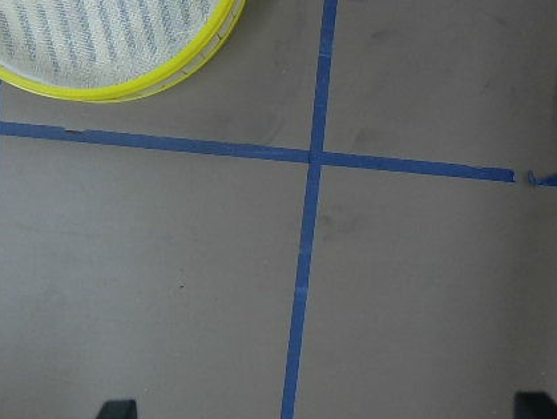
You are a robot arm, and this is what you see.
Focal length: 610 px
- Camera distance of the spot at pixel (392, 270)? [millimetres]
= 482
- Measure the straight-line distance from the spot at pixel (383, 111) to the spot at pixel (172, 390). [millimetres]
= 274
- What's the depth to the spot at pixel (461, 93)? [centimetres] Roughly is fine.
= 46
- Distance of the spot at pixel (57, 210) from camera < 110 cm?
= yes
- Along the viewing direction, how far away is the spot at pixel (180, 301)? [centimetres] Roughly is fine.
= 48
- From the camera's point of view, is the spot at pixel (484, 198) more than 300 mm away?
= yes
